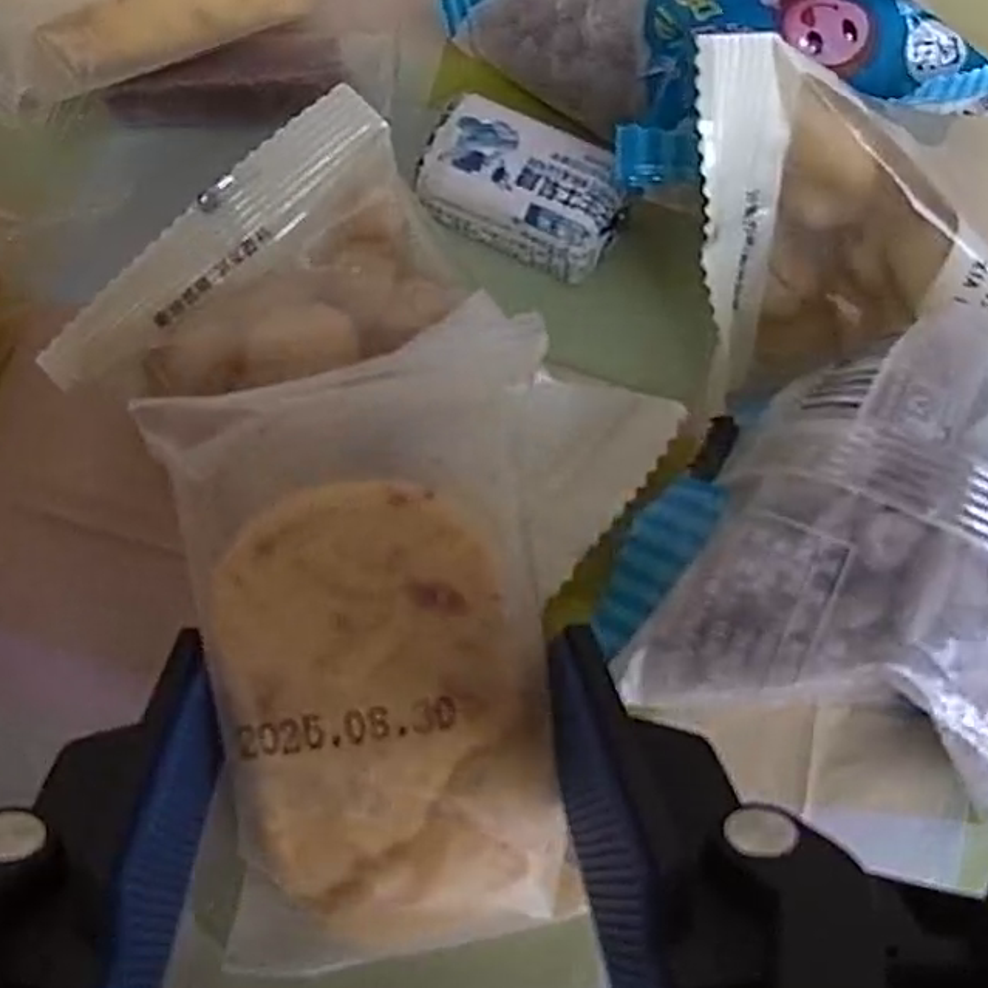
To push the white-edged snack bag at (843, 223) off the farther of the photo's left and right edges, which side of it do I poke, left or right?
right
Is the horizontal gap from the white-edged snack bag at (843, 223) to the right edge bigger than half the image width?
no
